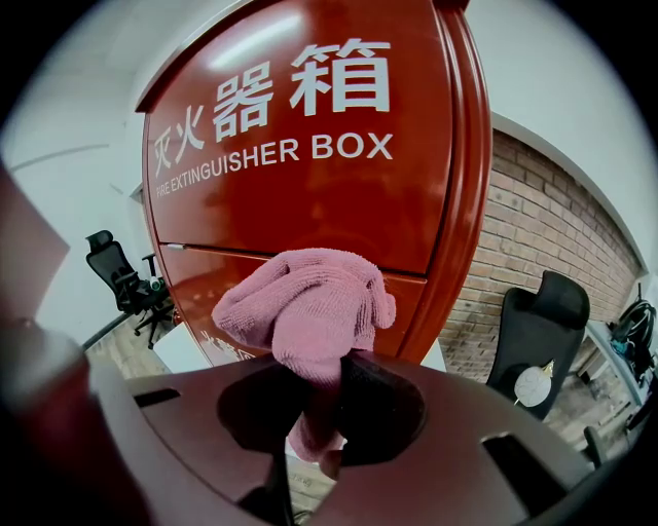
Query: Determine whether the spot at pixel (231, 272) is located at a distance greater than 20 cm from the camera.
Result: No
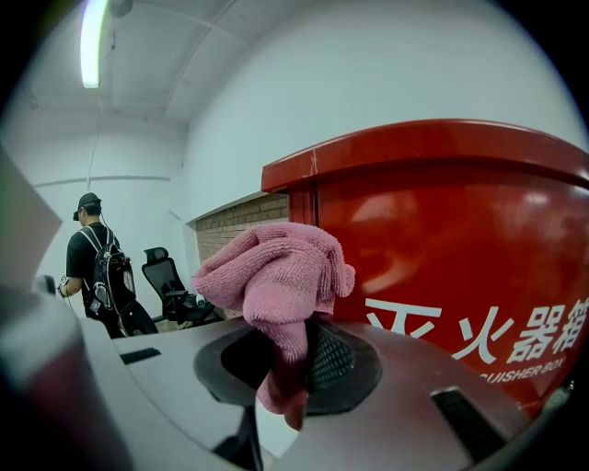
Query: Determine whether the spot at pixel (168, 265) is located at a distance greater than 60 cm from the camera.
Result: Yes
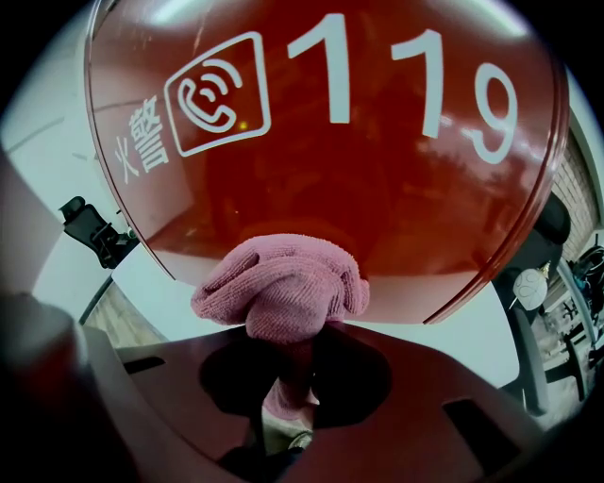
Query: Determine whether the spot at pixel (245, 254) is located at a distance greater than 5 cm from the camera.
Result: Yes
